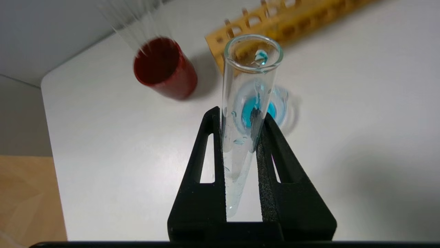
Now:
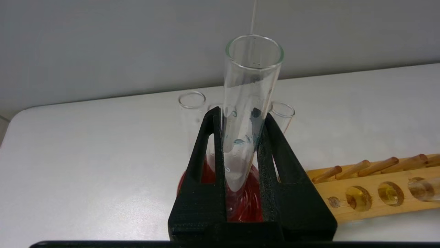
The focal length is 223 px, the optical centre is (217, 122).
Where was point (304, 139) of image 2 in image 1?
[228, 18]
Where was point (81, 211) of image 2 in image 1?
[103, 115]
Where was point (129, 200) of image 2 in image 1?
[127, 100]
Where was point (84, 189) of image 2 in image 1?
[99, 104]
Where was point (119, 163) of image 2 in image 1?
[113, 82]
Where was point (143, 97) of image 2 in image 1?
[113, 35]
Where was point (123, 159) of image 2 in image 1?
[115, 79]
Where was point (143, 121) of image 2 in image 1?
[119, 51]
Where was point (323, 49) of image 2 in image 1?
out of view
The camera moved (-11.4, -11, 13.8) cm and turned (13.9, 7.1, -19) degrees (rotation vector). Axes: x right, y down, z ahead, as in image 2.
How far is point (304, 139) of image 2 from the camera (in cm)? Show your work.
Match in image 1: (228, 18)
Lens distortion: small
Without the rotation = (228, 18) rotated by (-13.9, -7.1, 19) degrees = (223, 82)
Shift in x = 223 - 304 = -81 px
Pixels from centre = 223 - 217 = 6 px
Depth = (focal length * move right - pixels from centre * move ahead) / shift = (223 * (-11.4) - 6 * 13.8) / (-81) = (-2542.2 - 82.8) / (-81) = -2625 / (-81) = 32.4 cm
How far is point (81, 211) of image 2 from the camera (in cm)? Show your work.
Match in image 1: (103, 115)
Lens distortion: small
Without the rotation = (103, 115) rotated by (-13.9, -7.1, 19) degrees = (66, 125)
Shift in y = 125 - 211 = -86 px
Pixels from centre = 125 - 122 = 3 px
Depth = (focal length * move down - pixels from centre * move ahead) / shift = (223 * (-11) - 3 * 13.8) / (-86) = (-2453 - 41.4) / (-86) = -2494.4 / (-86) = 29.0 cm
